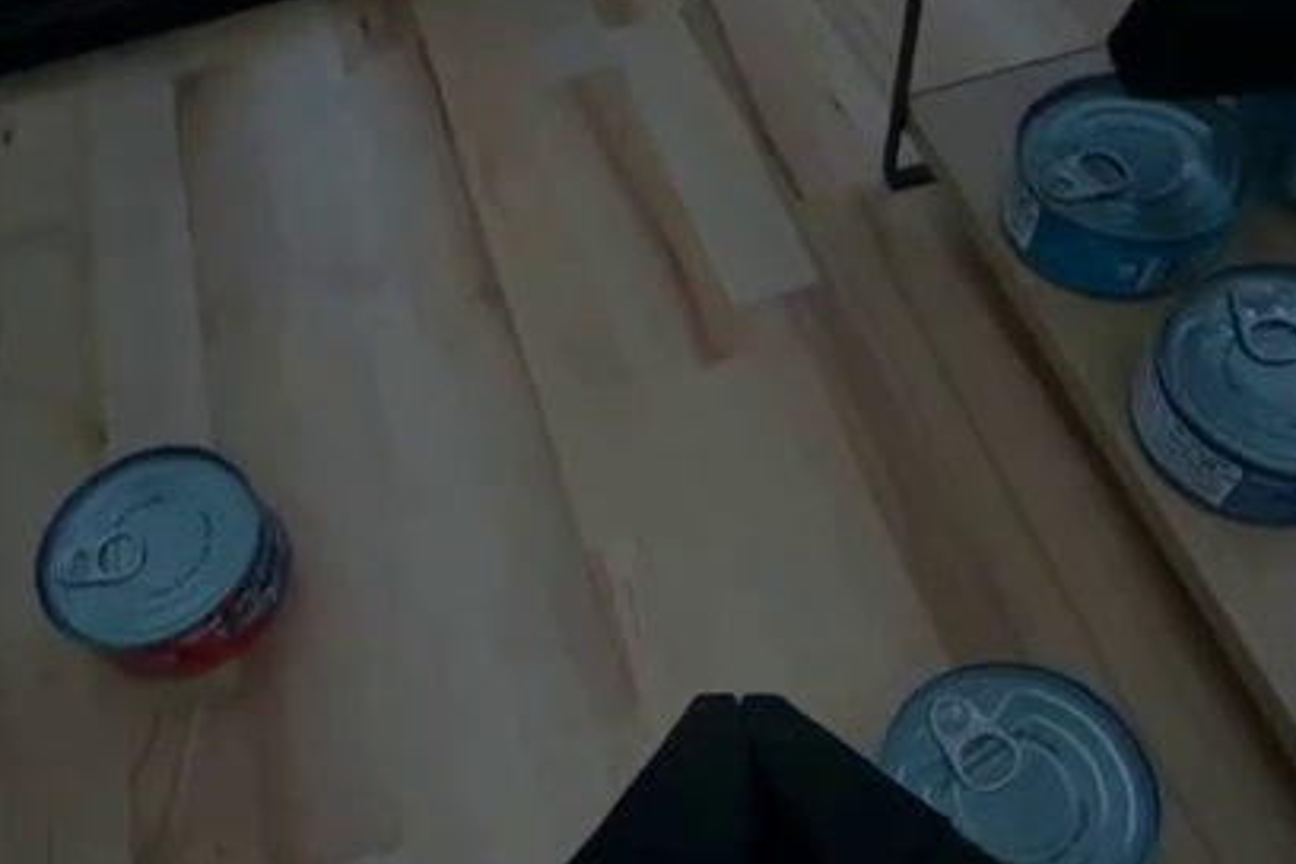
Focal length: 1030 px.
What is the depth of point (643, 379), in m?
0.44
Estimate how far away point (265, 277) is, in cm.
48.3
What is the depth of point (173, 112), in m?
0.55
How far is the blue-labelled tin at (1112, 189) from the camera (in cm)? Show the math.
Real size ≈ 7.6 cm
Opposite edges: (1019, 163), (1230, 222)
Size in pixels = √((1230 - 1019)² + (222 - 163)²) = 219 px
Distance from the camera = focal length × real size / size in pixels = 1030 × 7.6 / 219 = 35.7 cm
